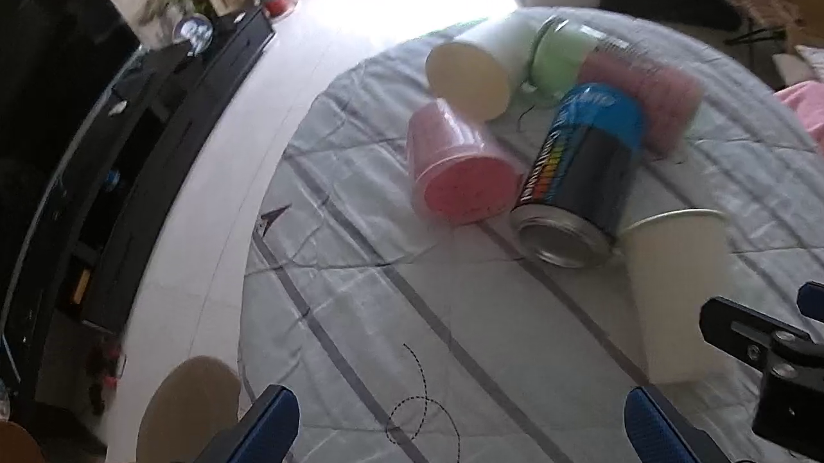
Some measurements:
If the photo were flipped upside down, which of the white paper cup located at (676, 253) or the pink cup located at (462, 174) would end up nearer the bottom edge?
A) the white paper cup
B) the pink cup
B
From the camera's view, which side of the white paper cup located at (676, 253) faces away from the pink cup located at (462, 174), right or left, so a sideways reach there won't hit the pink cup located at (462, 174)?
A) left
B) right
B
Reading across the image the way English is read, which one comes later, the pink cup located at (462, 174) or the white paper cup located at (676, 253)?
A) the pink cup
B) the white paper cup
B
